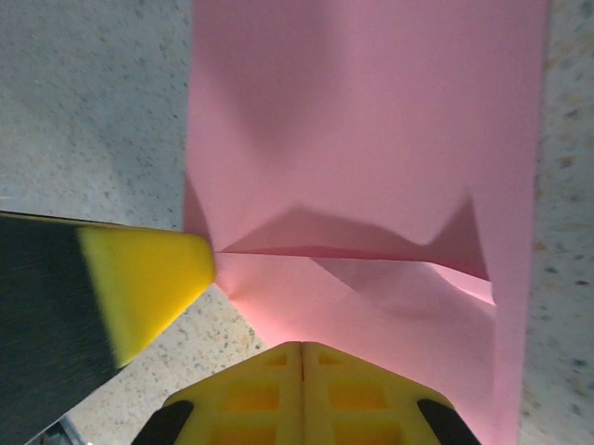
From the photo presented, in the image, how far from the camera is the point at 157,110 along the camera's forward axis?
0.571ft

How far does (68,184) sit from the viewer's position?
9.53 inches

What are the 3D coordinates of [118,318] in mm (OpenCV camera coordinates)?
(-43, 22, 86)

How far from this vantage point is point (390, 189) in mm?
108

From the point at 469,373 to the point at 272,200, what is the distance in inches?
3.27

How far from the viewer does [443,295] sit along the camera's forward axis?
0.101m

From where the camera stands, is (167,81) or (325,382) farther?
(167,81)

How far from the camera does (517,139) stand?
87mm

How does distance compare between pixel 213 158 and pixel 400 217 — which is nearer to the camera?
pixel 400 217

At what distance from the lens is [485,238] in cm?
9.4

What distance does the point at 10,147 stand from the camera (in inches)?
12.01

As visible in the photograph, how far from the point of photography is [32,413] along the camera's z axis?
3.06 inches

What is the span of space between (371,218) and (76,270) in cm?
8.0

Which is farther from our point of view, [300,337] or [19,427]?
[300,337]

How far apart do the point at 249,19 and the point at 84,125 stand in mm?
143

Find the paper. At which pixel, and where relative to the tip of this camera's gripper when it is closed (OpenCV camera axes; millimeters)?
[371,138], offset (21, -61, 17)

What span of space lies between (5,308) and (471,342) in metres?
0.112

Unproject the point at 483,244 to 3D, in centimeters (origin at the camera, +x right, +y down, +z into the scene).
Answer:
(4.8, 0.5, 9.4)
